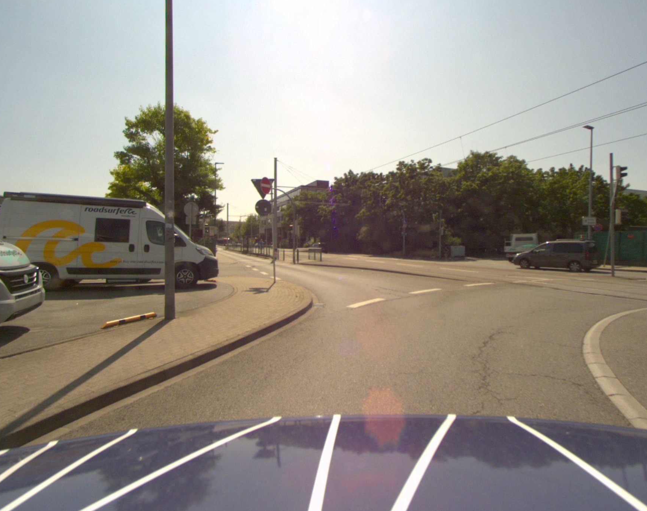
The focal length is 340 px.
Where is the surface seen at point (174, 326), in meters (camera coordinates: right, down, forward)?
(-2.67, 1.27, 6.30)

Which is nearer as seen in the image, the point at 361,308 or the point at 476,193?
the point at 361,308

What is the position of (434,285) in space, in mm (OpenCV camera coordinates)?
(4494, 1198, 13462)

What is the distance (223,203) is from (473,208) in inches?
1055

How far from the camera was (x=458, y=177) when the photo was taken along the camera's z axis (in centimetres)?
3655

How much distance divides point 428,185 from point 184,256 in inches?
1185

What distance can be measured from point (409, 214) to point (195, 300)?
1320 inches

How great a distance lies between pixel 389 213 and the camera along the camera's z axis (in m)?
40.2

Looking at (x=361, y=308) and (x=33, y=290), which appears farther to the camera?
(x=361, y=308)

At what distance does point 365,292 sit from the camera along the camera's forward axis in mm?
11430

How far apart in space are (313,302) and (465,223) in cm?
3800

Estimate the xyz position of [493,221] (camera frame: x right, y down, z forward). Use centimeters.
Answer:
(1793, -351, 3463)

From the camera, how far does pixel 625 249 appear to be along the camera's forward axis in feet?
67.6

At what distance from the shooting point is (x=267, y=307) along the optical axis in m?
8.21

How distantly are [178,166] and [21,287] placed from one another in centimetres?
2762

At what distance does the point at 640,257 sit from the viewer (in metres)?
20.0

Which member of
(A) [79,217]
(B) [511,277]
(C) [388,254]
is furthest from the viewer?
(C) [388,254]

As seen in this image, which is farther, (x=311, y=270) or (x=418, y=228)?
(x=418, y=228)

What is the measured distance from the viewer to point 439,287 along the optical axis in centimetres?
1275

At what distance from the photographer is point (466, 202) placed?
3759cm

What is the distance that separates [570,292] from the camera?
11.3 metres

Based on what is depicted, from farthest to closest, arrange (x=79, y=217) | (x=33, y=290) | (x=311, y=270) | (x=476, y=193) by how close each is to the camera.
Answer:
(x=476, y=193) → (x=311, y=270) → (x=79, y=217) → (x=33, y=290)

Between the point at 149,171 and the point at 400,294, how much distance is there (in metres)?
26.8
